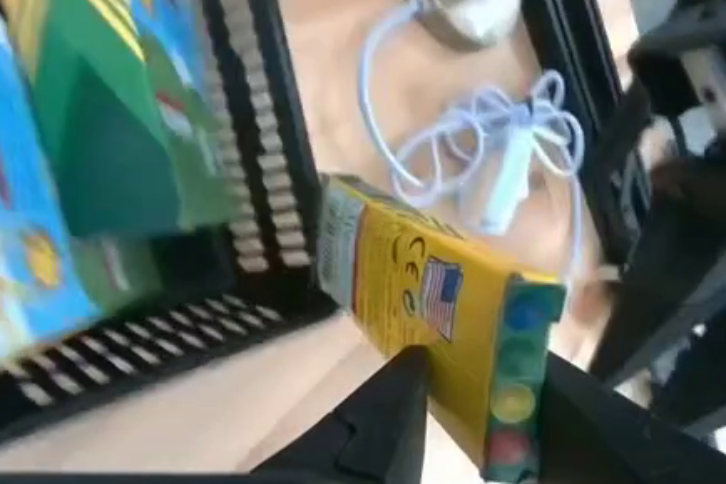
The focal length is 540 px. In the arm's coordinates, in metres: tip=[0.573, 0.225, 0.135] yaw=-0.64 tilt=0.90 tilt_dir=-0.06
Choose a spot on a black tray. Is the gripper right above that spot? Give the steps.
Black tray: at (245, 297)
Where the gripper would land: (264, 347)
Error right in the picture ≈ 0.006 m (measured parallel to the ground, though from here the point appears left of the landing spot)
Error up in the picture ≈ 0.017 m
Picture right, in the arm's axes = (cos(yaw), sin(yaw)) = (cos(-0.64), sin(-0.64)) = (0.802, -0.597)
Picture up, in the arm's axes = (-sin(yaw), cos(yaw)) = (0.597, 0.802)
Move = error right * picture right + error up * picture up = 0.006 * (0.802, -0.597) + 0.017 * (0.597, 0.802) = (0.015, 0.010) m
Goal = tip + move = (0.573, 0.225) + (0.015, 0.010) = (0.588, 0.235) m
Distance to move = sqrt(0.015^2 + 0.010^2) = 0.018 m
Lined up (within 0.02 m)? 0.018 < 0.02, so yes
